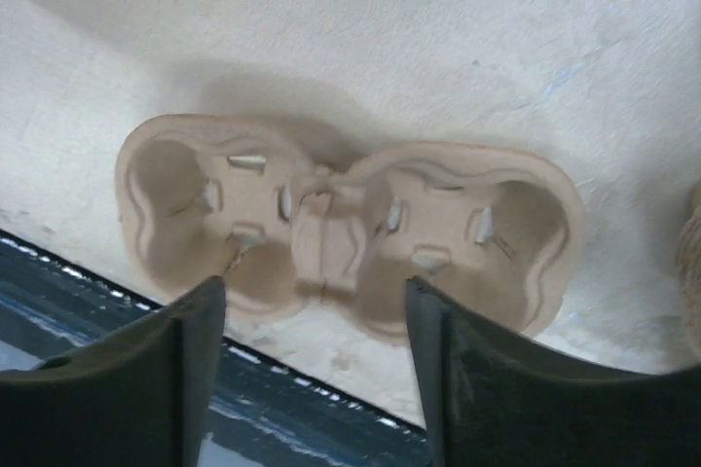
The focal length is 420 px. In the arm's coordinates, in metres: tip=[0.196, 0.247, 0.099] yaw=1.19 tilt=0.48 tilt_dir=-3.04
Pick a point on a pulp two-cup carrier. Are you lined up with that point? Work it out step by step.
Pulp two-cup carrier: pixel (348, 233)
Where the gripper would land: (336, 235)
Error right in the picture ≈ 0.005 m
Error up in the picture ≈ 0.001 m
Picture right, in the arm's axes = (cos(yaw), sin(yaw)) = (cos(1.19), sin(1.19)) = (0.372, 0.928)
Picture up, in the arm's axes = (-sin(yaw), cos(yaw)) = (-0.928, 0.372)
Move = error right × picture right + error up × picture up = 0.005 × (0.372, 0.928) + 0.001 × (-0.928, 0.372) = (0.001, 0.005) m
Target = tip + move = (0.196, 0.247) + (0.001, 0.005) = (0.197, 0.252) m
Length of the move = √(0.001² + 0.005²) = 0.005 m
Lined up (within 0.02 m)? 0.005 < 0.02, so yes
